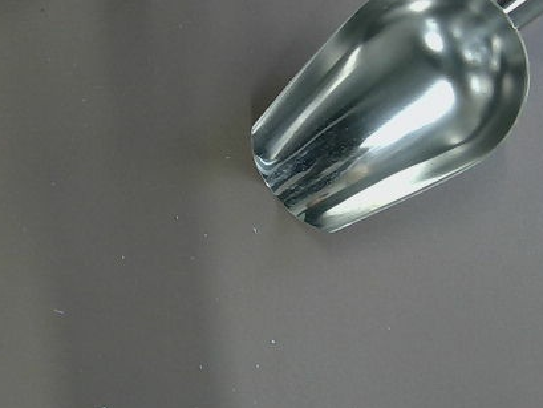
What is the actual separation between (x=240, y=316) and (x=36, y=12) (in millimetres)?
204

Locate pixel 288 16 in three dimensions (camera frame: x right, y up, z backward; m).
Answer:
(0.010, 0.104, -0.333)

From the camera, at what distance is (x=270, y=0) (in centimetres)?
33.3

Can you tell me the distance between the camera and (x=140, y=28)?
336 millimetres

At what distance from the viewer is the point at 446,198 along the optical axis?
339 mm

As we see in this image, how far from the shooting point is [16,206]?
34.7 centimetres

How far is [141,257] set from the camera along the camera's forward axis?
348 millimetres

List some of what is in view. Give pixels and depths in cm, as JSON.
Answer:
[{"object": "metal scoop", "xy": [398, 105], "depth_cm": 30.8}]

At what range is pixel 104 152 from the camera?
34.3 cm

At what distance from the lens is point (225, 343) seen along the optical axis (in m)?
0.350

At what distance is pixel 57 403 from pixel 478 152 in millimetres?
267

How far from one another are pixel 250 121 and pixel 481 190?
134 millimetres

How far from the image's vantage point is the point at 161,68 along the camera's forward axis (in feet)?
1.109

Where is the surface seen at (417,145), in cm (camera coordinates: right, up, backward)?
(7.4, 3.0, -30.9)
